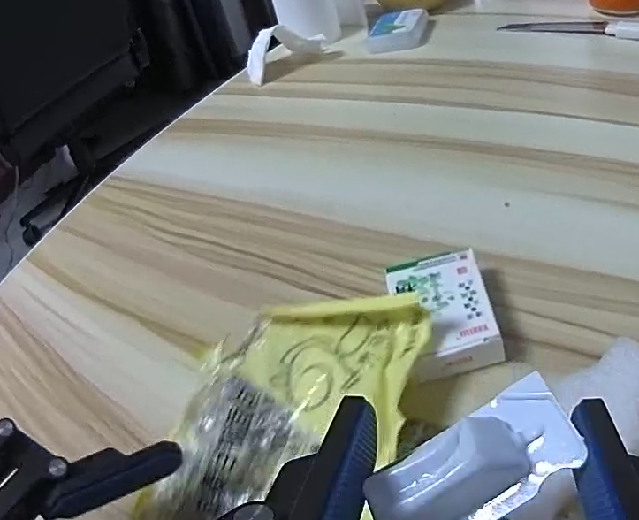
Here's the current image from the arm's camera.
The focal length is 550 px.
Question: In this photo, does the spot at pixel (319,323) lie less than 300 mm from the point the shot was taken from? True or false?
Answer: true

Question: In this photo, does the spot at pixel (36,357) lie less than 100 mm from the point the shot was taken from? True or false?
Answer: false

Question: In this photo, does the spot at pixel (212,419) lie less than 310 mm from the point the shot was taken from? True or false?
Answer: true

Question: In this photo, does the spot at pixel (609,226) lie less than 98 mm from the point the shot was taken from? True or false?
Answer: false

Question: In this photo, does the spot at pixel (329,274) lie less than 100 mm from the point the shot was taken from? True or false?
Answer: false

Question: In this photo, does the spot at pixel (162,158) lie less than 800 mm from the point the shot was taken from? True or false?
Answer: true

